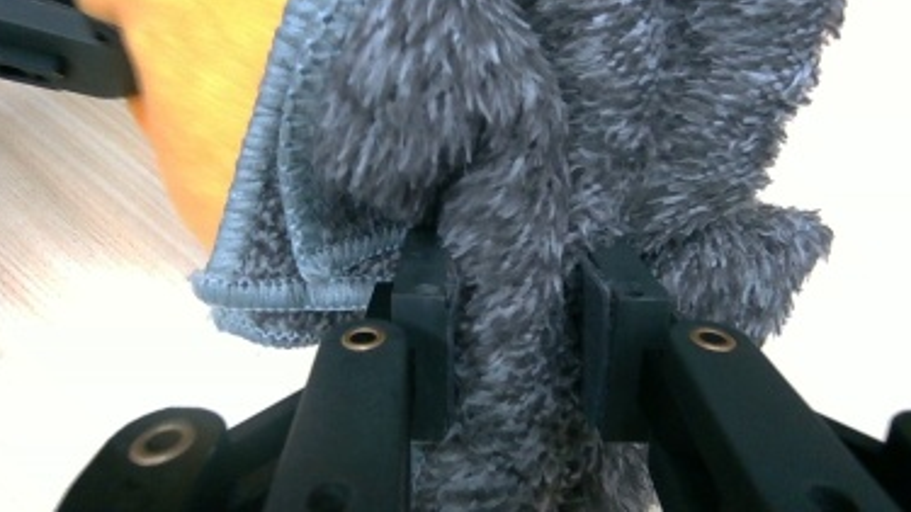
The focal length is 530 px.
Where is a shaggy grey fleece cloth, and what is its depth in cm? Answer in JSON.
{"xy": [538, 86], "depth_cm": 7.8}
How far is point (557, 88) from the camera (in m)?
0.081
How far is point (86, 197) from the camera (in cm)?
19.3
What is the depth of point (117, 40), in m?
0.123
